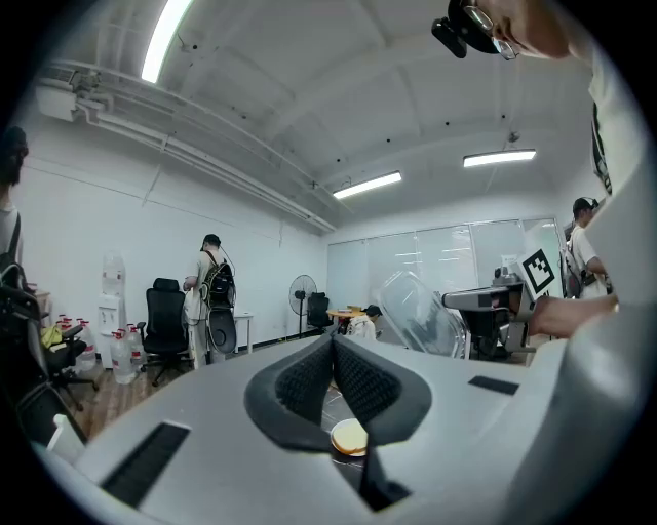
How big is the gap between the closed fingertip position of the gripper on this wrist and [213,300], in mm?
1584

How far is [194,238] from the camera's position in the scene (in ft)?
6.012

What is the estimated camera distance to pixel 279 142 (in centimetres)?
238.4

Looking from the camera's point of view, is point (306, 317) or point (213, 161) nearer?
point (213, 161)

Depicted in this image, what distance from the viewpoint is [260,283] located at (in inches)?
105.78

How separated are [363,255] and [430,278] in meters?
1.460

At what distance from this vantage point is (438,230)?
8.662 ft

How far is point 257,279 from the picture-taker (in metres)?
2.638

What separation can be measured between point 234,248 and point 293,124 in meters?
2.320

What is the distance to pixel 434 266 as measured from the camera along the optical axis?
8.538 ft

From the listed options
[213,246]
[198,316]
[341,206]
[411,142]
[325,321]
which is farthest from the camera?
[341,206]

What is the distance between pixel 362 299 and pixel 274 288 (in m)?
1.859

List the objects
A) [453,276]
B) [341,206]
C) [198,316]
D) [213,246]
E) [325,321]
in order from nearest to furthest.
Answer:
[198,316] < [213,246] < [453,276] < [325,321] < [341,206]

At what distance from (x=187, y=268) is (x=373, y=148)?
366.4cm

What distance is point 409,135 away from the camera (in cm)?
207.9

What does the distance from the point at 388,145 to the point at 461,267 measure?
2591mm

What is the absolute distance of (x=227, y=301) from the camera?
1372 millimetres

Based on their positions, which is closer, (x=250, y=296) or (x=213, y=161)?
(x=213, y=161)

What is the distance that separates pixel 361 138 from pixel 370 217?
1.695m

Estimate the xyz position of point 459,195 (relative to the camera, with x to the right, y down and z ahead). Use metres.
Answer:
(2.646, -1.373, 2.464)

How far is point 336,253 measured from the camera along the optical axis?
3835 mm

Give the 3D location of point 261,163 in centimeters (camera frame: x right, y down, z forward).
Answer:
(-133.7, -195.0, 259.7)

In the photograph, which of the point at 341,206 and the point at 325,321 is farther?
the point at 341,206

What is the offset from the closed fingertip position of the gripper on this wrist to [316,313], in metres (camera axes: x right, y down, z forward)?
(-0.287, 1.064, 3.185)

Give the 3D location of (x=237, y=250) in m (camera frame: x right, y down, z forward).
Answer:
(-1.547, -0.200, 2.389)

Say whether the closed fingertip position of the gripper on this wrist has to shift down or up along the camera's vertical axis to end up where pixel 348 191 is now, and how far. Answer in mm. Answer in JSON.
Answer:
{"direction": "up", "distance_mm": 1269}

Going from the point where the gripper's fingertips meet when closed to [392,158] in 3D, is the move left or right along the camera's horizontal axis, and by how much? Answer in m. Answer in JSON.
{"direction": "right", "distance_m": 1.122}
